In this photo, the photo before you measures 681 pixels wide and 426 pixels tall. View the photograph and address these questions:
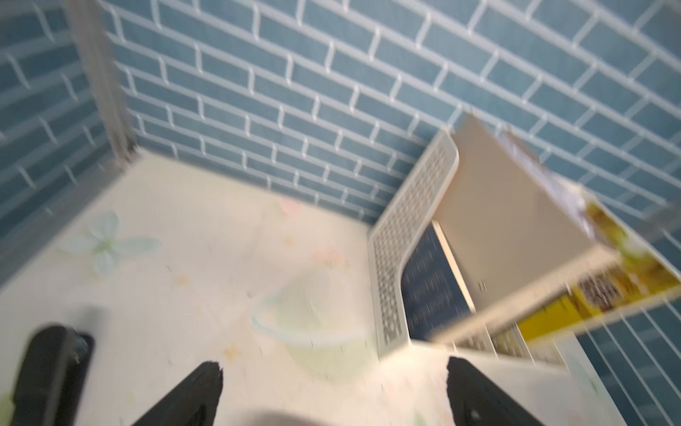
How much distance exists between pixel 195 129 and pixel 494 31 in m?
0.563

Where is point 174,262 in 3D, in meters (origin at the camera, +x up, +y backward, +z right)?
(-0.052, -0.391, -0.259)

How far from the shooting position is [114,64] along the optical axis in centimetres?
43.2

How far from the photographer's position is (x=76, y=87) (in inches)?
15.80

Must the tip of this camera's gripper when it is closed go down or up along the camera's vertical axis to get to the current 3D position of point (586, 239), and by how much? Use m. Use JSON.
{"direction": "up", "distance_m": 0.041}

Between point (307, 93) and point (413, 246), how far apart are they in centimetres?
32.3

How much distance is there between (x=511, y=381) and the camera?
474 mm

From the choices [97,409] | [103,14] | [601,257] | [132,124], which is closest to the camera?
[601,257]

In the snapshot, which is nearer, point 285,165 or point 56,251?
point 56,251

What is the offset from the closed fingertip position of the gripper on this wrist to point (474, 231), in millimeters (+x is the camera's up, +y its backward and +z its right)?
(46, -224, 189)

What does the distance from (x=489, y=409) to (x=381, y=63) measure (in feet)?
1.501

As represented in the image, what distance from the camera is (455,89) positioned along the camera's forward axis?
16.50 inches

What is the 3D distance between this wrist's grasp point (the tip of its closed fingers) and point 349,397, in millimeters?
325

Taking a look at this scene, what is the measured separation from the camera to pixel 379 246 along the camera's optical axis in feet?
1.708

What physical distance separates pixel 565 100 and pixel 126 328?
30.10 inches

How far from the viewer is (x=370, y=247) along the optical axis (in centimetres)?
55.7

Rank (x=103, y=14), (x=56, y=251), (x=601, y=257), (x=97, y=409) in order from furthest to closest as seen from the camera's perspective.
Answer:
(x=103, y=14) → (x=56, y=251) → (x=97, y=409) → (x=601, y=257)

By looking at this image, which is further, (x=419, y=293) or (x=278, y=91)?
(x=278, y=91)

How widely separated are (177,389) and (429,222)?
374 mm

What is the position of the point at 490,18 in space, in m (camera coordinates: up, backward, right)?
(0.291, -0.355, 0.234)

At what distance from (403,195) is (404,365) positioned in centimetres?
29.0

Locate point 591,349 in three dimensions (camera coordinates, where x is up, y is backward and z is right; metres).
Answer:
(-0.305, -0.646, 0.703)

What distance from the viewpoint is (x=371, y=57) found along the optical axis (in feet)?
1.307

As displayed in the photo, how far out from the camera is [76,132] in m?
0.421

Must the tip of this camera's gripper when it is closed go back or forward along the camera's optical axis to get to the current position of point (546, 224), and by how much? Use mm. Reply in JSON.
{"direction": "forward", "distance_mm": 146}

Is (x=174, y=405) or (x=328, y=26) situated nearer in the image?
(x=174, y=405)

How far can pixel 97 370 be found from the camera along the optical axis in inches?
11.16
